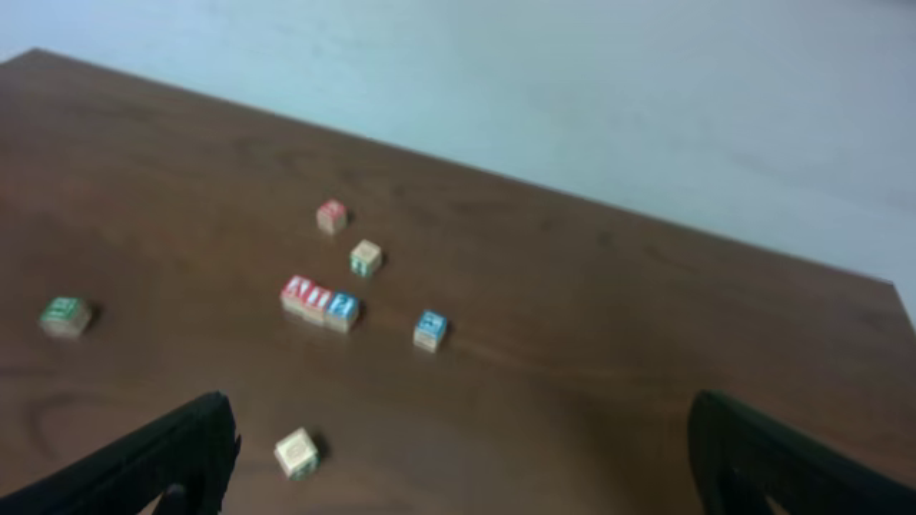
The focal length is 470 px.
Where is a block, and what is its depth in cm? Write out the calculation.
Pixel: (294, 451)
Edges: (286, 438), (308, 473)
Size in the image = √((308 − 286)² + (473 − 438)²) = 41 px
Actual size ≈ 4.2 cm
Distance = focal length × actual size / size in the image = 470 × 4.2 / 41 = 48.1 cm
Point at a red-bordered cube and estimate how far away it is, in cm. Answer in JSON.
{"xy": [332, 212], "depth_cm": 65.8}
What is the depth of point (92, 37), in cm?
90.8
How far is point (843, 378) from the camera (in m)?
0.605
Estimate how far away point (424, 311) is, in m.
0.604
